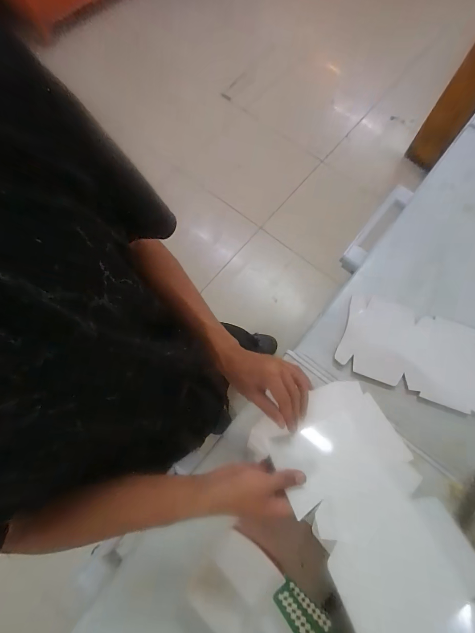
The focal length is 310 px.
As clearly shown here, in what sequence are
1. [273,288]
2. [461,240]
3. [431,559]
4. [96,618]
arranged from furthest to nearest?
[273,288]
[461,240]
[96,618]
[431,559]

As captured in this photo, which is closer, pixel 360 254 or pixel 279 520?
pixel 279 520

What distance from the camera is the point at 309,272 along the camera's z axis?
1631 mm

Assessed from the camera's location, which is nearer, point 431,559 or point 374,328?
point 431,559

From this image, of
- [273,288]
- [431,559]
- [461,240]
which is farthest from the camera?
[273,288]

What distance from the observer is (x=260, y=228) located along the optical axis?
1779 mm

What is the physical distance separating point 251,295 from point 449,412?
120.6 cm

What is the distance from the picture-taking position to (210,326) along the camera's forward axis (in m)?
0.44

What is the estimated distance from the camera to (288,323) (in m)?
1.60

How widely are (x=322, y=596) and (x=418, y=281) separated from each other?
24.86 inches

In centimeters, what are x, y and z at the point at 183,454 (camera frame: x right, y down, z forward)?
(-8.5, 22.3, 49.3)

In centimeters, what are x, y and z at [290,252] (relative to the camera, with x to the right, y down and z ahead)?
(30.5, -36.0, 171.0)

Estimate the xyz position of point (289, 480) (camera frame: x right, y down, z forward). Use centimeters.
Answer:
(6.8, 20.8, 37.5)

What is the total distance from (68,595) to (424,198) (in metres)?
1.07

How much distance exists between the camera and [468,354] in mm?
598

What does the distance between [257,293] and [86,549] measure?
1306 millimetres

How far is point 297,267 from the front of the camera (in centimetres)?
165.4

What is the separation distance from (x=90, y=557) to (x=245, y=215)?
1.66 metres

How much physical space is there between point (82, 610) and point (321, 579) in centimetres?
39.8

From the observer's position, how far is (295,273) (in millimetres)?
1643

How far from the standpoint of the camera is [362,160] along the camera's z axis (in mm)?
1994

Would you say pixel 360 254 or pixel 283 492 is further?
pixel 360 254

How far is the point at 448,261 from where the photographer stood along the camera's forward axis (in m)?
0.67
